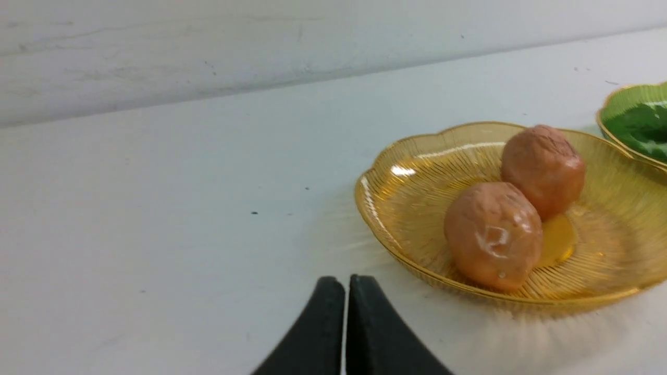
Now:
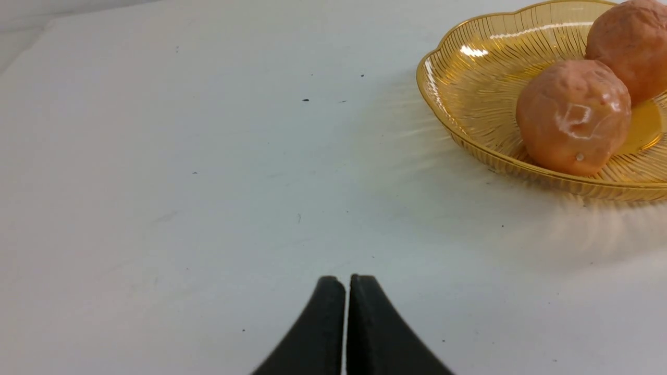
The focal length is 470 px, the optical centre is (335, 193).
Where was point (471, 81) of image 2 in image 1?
[405, 195]
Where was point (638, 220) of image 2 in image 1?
[560, 330]
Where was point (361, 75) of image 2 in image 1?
[305, 189]
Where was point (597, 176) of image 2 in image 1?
[522, 289]
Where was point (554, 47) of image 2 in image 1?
[475, 163]
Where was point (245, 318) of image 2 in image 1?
out of view
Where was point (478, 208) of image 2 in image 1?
[416, 323]
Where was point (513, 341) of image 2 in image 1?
out of view
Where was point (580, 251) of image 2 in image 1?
[511, 365]
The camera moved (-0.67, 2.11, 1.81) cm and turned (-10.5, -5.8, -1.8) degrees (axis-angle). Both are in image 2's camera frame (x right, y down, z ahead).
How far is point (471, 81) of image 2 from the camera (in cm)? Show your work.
Same point in image 1: (405, 195)
Lens distortion: small
Without the rotation = (405, 195) rotated by (10.5, 5.8, 1.8) degrees = (457, 110)
Parallax in y = 110 - 81 = 29 px
Pixels from centre = 110 - 193 = -83 px
Depth = (focal length × move down - pixels from centre × move ahead) / parallax = (470 × 2.11 - (-83) × 1.81) / 29 = (991.7 - (-150.23)) / 29 = 1141.93 / 29 = 39.4 cm
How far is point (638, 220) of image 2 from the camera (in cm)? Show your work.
Same point in image 1: (560, 330)
Lens distortion: small
Without the rotation = (560, 330) rotated by (10.5, 5.8, 1.8) degrees = (608, 253)
Parallax in y = 253 - 220 = 33 px
Pixels from centre = 253 - 193 = 60 px
Depth = (focal length × move down - pixels from centre × move ahead) / parallax = (470 × 2.11 - 60 × 1.81) / 33 = (991.7 - 108.6) / 33 = 883.1 / 33 = 26.8 cm
